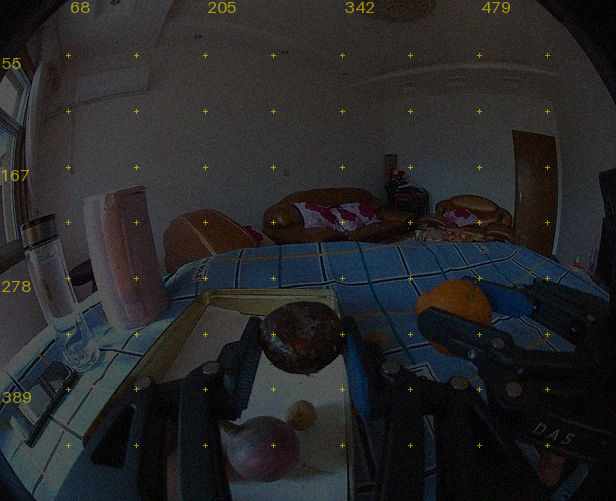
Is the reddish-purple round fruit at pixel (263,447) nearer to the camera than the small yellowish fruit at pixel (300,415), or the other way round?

the reddish-purple round fruit

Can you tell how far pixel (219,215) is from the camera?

~1374 mm

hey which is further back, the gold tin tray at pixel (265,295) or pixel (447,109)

pixel (447,109)

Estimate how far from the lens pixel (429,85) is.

~2726 mm

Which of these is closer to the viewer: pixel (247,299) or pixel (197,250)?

pixel (247,299)

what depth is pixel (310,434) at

~156 mm

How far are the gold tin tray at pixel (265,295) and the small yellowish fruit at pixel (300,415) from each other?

~193 mm

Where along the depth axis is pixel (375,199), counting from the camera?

~3597 mm

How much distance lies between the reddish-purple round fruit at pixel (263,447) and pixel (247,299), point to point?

~239 mm

